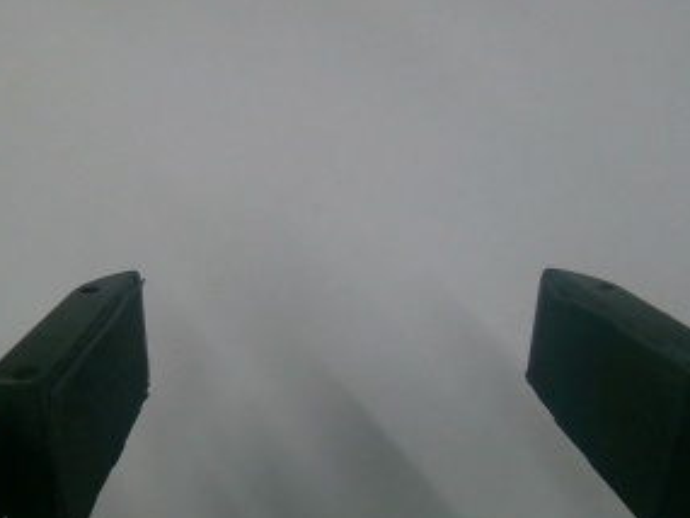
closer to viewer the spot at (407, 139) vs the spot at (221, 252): The spot at (221, 252).
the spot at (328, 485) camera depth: 124 millimetres.
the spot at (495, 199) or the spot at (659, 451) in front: The spot at (659, 451).
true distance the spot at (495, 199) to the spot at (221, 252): 95 millimetres.
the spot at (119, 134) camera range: 175 millimetres.
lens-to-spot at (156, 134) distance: 178 millimetres.
